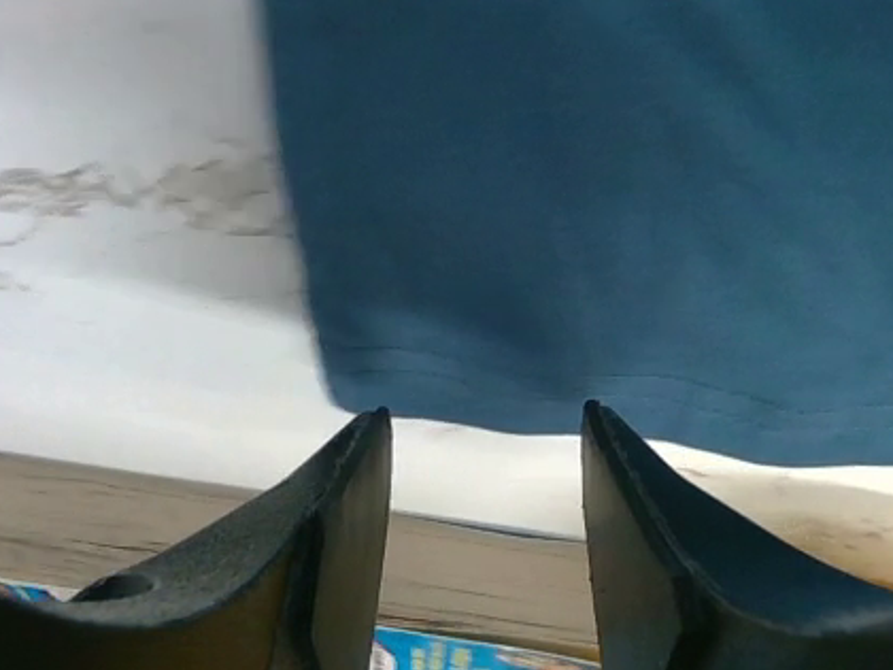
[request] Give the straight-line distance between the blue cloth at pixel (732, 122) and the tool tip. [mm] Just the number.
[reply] 67
